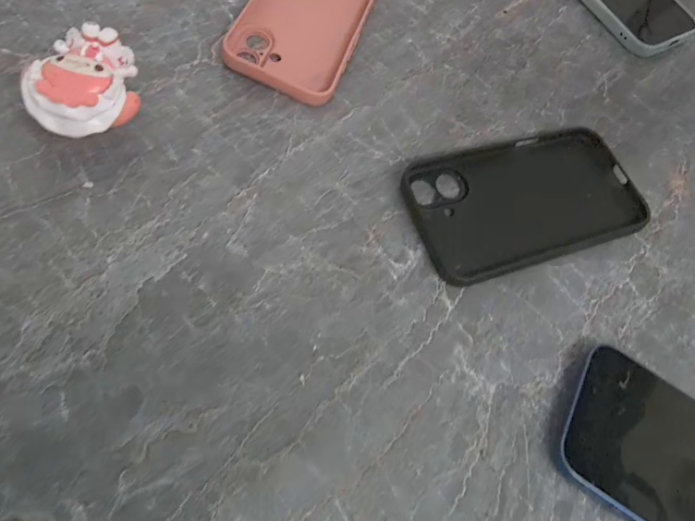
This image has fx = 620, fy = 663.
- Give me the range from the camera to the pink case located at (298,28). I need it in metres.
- 0.414 metres, roughly.
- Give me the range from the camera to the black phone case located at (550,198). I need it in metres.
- 0.377 metres, roughly.
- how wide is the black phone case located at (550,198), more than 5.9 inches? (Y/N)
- N.
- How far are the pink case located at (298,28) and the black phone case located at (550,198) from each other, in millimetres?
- Looks like 192 millimetres.
